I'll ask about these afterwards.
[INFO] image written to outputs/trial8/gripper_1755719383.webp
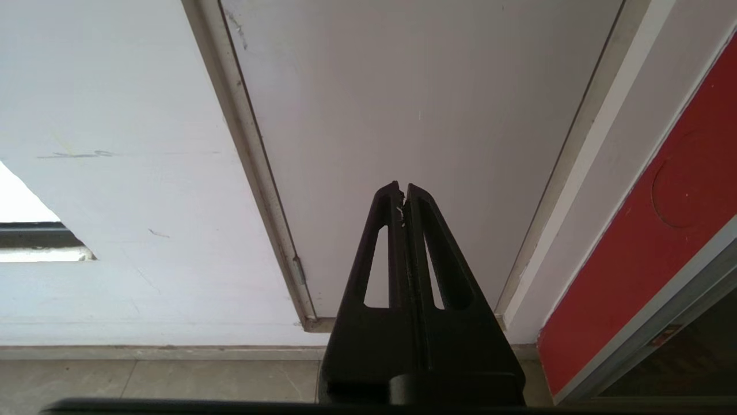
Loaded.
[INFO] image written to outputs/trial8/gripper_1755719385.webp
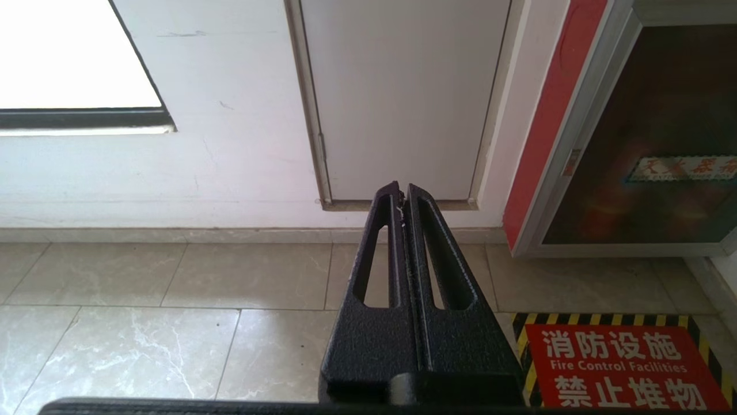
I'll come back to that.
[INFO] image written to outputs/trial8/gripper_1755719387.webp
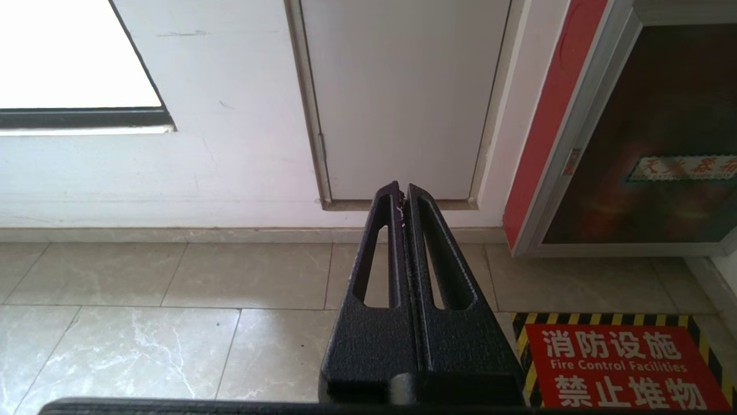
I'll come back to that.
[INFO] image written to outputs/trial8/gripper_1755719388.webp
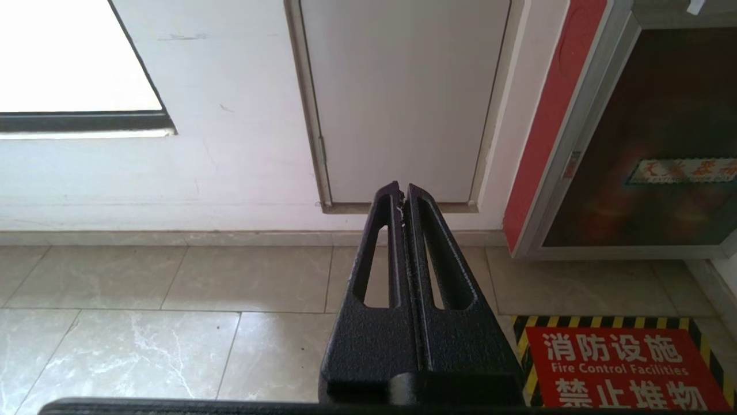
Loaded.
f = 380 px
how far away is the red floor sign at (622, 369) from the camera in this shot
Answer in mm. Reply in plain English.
Approximately 1125 mm.

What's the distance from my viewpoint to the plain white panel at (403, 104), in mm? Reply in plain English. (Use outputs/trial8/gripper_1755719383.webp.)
Roughly 569 mm.

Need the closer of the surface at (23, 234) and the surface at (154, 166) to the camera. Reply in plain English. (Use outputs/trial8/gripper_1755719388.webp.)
The surface at (154, 166), it seems.

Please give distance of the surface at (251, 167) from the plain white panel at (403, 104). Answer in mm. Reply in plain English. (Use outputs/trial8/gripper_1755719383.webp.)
About 285 mm apart.

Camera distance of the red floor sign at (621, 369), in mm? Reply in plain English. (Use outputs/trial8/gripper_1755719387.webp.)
I'd estimate 1122 mm.

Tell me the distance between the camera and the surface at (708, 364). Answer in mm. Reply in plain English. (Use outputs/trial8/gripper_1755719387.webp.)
I'd estimate 1121 mm.

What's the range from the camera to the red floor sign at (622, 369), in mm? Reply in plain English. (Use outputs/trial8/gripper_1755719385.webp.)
1122 mm, roughly.

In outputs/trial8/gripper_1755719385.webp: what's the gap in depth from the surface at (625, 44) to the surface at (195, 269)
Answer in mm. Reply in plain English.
About 704 mm.

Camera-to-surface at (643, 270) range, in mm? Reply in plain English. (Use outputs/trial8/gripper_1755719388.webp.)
About 1341 mm from the camera.

